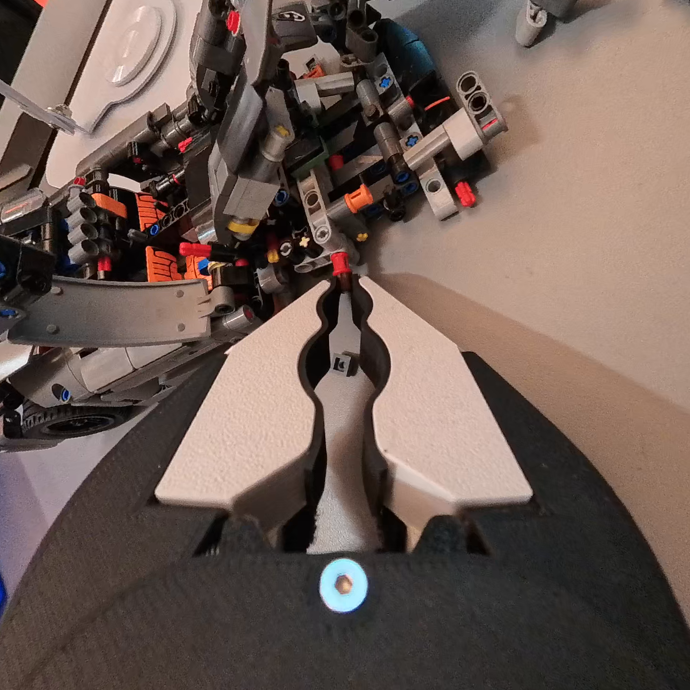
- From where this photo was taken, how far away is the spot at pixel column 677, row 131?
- Approx. 0.110 meters.
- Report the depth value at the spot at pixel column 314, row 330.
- Approx. 0.102 meters.
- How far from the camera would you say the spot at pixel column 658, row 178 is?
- Approx. 0.111 meters.
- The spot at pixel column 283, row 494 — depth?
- Approx. 0.070 meters.
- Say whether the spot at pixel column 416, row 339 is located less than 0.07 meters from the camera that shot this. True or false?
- False.
